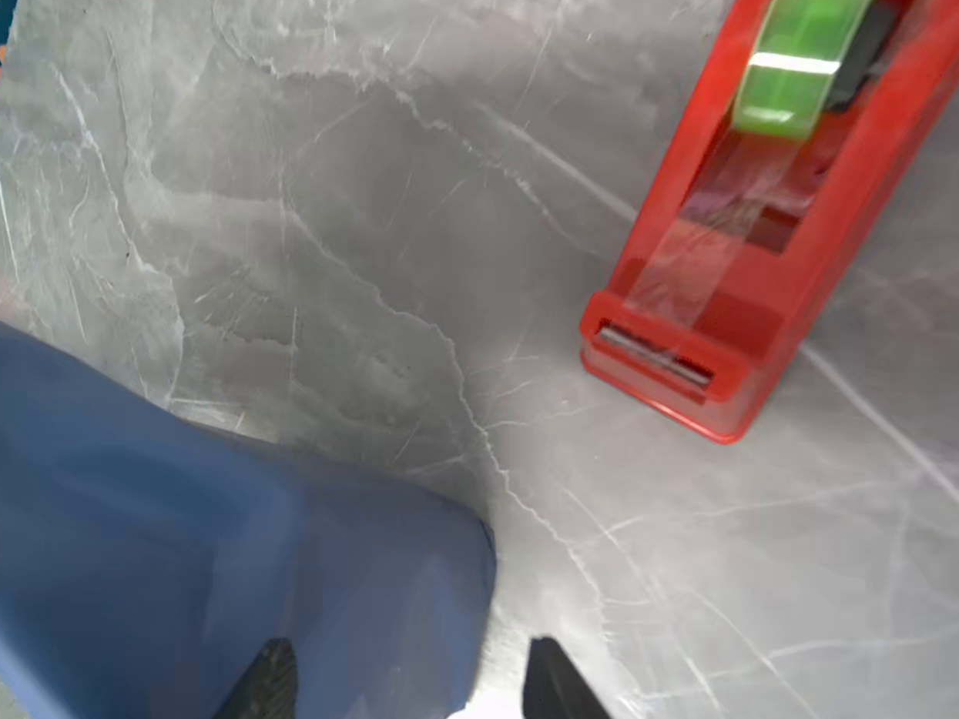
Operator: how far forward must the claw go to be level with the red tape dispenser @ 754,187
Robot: ~89mm
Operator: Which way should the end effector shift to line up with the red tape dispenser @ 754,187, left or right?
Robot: right
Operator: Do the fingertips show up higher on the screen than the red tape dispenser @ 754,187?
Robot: no
